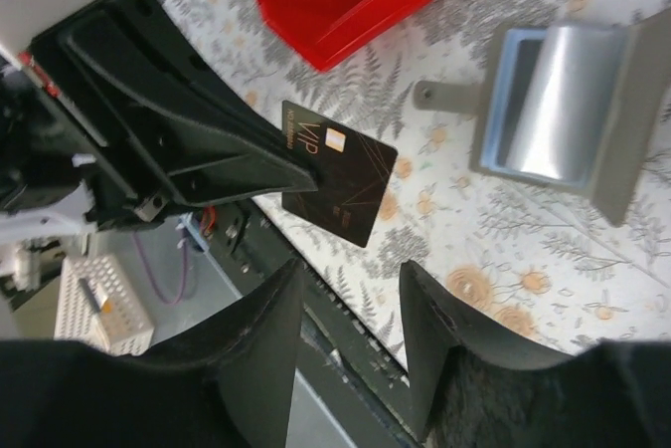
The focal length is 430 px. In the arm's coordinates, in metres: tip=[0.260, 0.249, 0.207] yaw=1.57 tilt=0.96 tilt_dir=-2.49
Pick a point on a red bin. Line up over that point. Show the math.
Red bin: pixel (330, 9)
Going straight down, the gripper lands at: (543, 202)
Error right in the picture: about -0.181 m
Error up in the picture: about 0.155 m
Picture right, in the arm's axes = (cos(yaw), sin(yaw)) = (cos(1.57), sin(1.57)) = (0.001, 1.000)
Picture up, in the arm's axes = (-sin(yaw), cos(yaw)) = (-1.000, 0.001)
Move = error right * picture right + error up * picture up = -0.181 * (0.001, 1.000) + 0.155 * (-1.000, 0.001) = (-0.155, -0.181) m
Goal = tip + move = (0.260, 0.249) + (-0.155, -0.181) = (0.105, 0.068) m
Distance to move = sqrt((-0.155)^2 + (-0.181)^2) = 0.238 m
Lined up before the move (within 0.02 m)? 0.238 >= 0.02, so no
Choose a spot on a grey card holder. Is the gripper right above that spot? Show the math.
Grey card holder: pixel (565, 102)
Going straight down, the gripper lands at: (543, 202)
Error right in the picture: about 0.016 m
Error up in the picture: about 0.065 m
Picture right, in the arm's axes = (cos(yaw), sin(yaw)) = (cos(1.57), sin(1.57)) = (0.001, 1.000)
Picture up, in the arm's axes = (-sin(yaw), cos(yaw)) = (-1.000, 0.001)
Move = error right * picture right + error up * picture up = 0.016 * (0.001, 1.000) + 0.065 * (-1.000, 0.001) = (-0.065, 0.016) m
Goal = tip + move = (0.260, 0.249) + (-0.065, 0.016) = (0.195, 0.265) m
Distance to move = sqrt((-0.065)^2 + 0.016^2) = 0.067 m
Lined up (within 0.02 m)? 0.067 >= 0.02, so no
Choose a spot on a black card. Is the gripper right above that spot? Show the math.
Black card: pixel (351, 159)
Going straight down, the gripper lands at: (543, 202)
Error right in the picture: about -0.033 m
Error up in the picture: about 0.034 m
Picture right, in the arm's axes = (cos(yaw), sin(yaw)) = (cos(1.57), sin(1.57)) = (0.001, 1.000)
Picture up, in the arm's axes = (-sin(yaw), cos(yaw)) = (-1.000, 0.001)
Move = error right * picture right + error up * picture up = -0.033 * (0.001, 1.000) + 0.034 * (-1.000, 0.001) = (-0.034, -0.033) m
Goal = tip + move = (0.260, 0.249) + (-0.034, -0.033) = (0.226, 0.216) m
Distance to move = sqrt((-0.034)^2 + (-0.033)^2) = 0.047 m
Lined up (within 0.02 m)? 0.047 >= 0.02, so no
